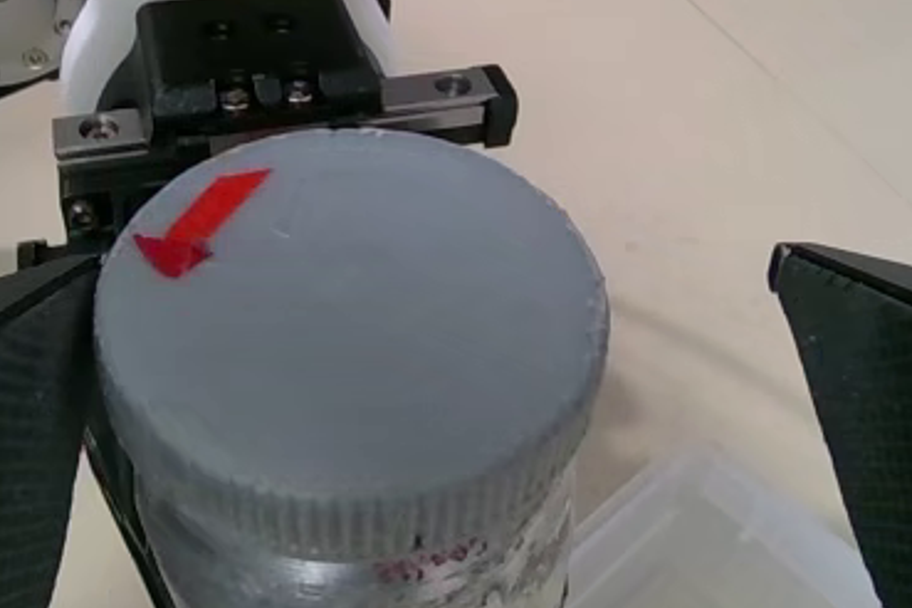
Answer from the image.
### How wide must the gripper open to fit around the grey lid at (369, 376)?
4.2 centimetres

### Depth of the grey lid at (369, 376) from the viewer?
7.8 centimetres

